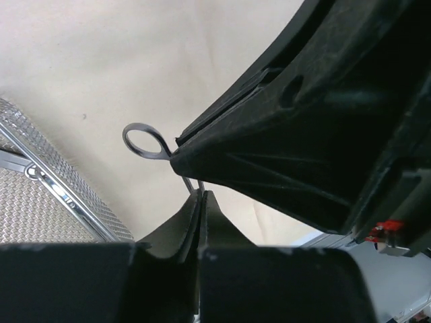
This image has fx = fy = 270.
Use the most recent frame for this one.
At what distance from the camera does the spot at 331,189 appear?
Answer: 87 mm
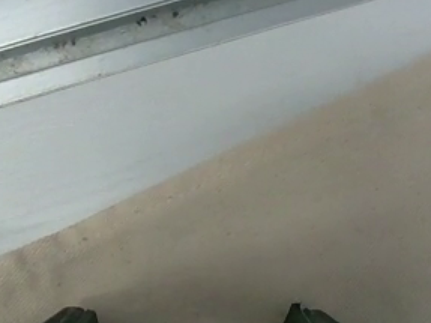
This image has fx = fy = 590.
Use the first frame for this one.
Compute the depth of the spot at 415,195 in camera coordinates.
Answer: 73 mm
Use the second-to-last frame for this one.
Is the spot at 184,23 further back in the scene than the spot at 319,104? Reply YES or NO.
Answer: YES
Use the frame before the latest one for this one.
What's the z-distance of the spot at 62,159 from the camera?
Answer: 283 mm
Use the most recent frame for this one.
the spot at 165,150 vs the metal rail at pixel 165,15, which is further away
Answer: The metal rail at pixel 165,15
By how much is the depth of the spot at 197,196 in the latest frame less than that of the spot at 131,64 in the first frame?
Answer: 129 mm
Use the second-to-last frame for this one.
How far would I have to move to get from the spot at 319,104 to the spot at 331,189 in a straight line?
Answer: 35 mm
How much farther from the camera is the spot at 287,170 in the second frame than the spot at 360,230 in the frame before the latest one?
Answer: 58 mm
